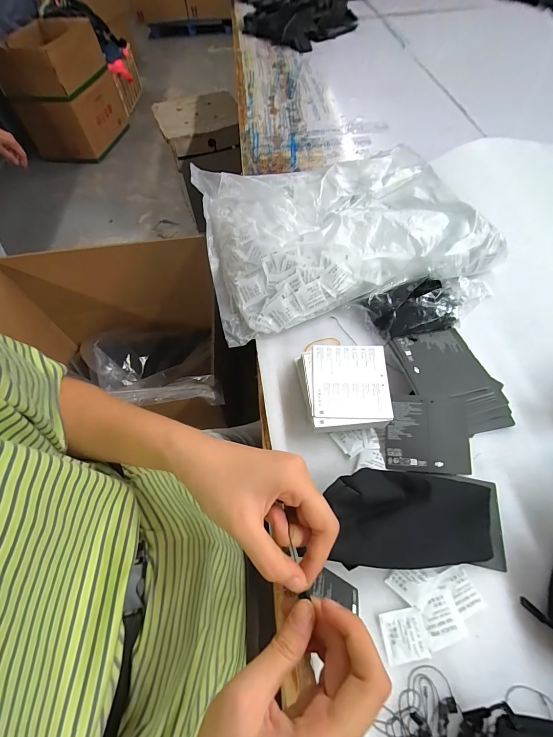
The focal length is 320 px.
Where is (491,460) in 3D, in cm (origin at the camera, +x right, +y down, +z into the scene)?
(26.2, 11.3, 39.0)

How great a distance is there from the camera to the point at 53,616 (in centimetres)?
20.8

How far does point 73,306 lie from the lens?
1.044 metres

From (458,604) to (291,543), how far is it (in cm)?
22.4

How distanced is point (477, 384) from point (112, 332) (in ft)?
3.478

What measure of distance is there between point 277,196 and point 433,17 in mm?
2362

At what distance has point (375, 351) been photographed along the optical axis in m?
0.418

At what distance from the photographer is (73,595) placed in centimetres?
22.6

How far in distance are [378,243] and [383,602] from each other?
451mm

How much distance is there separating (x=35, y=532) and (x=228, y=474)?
0.126 metres

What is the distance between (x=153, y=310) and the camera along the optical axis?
3.635 feet

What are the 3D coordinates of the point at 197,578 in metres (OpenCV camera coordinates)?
(-0.075, 0.200, 0.307)

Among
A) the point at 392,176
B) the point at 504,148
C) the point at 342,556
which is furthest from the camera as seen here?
the point at 504,148

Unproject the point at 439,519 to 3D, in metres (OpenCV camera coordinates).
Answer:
(0.155, 0.143, 0.304)

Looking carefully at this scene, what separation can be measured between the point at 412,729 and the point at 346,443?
0.816ft

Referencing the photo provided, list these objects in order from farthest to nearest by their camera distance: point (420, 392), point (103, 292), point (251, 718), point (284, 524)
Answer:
1. point (103, 292)
2. point (420, 392)
3. point (284, 524)
4. point (251, 718)

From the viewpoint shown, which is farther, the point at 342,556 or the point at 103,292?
the point at 103,292

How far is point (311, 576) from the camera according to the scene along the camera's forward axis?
207mm

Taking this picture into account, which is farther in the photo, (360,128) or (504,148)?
(360,128)

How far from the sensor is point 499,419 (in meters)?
0.412

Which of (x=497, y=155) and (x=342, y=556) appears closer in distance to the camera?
(x=342, y=556)

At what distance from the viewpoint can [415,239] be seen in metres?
0.505

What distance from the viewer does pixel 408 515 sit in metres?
0.304
